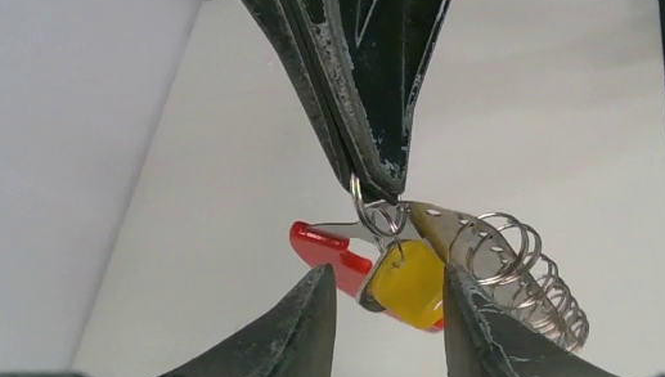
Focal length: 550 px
which is nearer, point column 373, row 160 or point column 582, row 246
Answer in JSON.

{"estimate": "point column 373, row 160"}

what's the real distance point column 373, row 160 to point column 252, row 274
I need it in centimeters. Answer in JSON.

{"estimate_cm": 53.8}

distance from camera to point column 122, row 63 in centimeters? Answer in JSON.

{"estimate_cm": 85.4}

Looking at this photo, would you say point column 252, row 274 is nearer to the camera than point column 633, row 333? Answer in JSON.

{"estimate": false}

What's the depth to point column 571, row 36 in centimeters? Answer in JSON.

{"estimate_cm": 57.5}

Is point column 425, row 93 nearer than 31 centimeters to the camera or not? Answer in JSON.

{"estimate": false}

